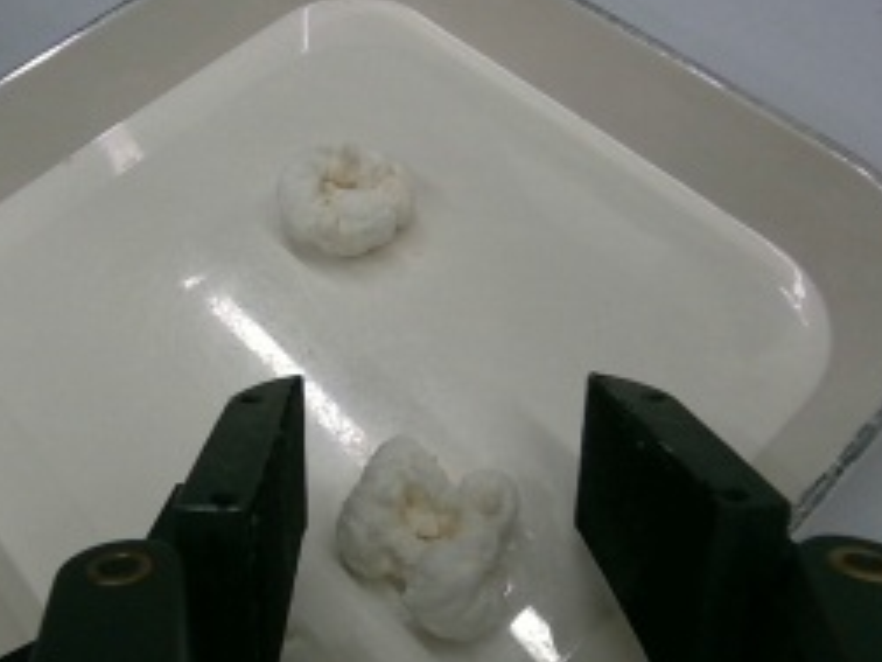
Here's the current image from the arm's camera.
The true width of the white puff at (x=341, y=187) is 23 millimetres.
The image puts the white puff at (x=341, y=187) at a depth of 132 millimetres.
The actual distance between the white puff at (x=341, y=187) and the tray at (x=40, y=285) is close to 60 millimetres.
